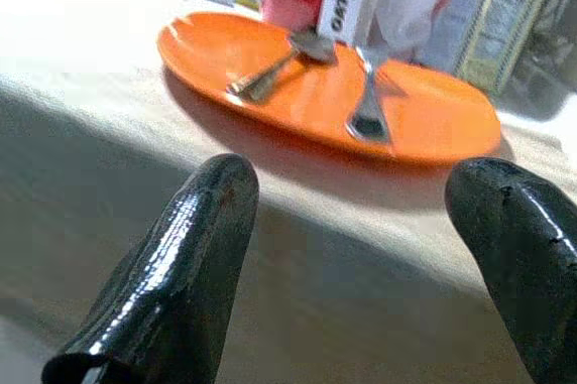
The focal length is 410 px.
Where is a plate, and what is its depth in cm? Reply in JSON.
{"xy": [442, 122], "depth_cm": 25.4}
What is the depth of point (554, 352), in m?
0.07
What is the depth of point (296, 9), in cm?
45.4
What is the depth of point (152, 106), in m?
0.18
